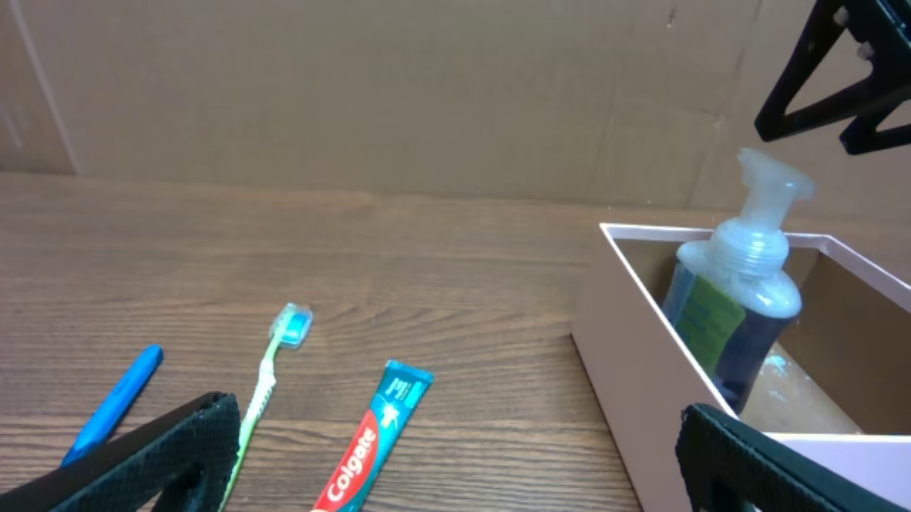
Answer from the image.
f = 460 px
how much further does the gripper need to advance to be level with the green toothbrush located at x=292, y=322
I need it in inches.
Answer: about 9.0 in
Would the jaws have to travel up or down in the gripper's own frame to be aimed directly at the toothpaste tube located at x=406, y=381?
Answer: down
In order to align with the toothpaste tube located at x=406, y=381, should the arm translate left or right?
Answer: left
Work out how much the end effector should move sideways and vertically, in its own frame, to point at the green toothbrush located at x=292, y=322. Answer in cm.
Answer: left by 12.8 cm; down by 13.1 cm
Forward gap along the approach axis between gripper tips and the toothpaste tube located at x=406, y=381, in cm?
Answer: about 17.5 cm
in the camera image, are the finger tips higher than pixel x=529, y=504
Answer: yes
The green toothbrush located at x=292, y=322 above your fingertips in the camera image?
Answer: yes
